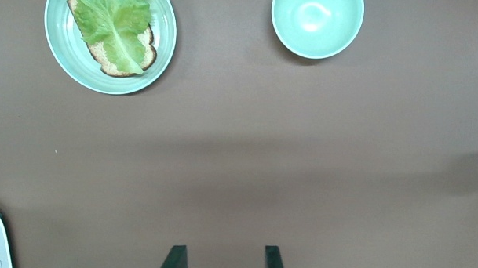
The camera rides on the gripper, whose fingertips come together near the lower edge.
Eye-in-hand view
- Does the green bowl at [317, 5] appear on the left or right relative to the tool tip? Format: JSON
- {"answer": "right"}
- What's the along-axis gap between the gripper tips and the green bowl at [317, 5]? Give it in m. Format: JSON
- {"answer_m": 0.337}
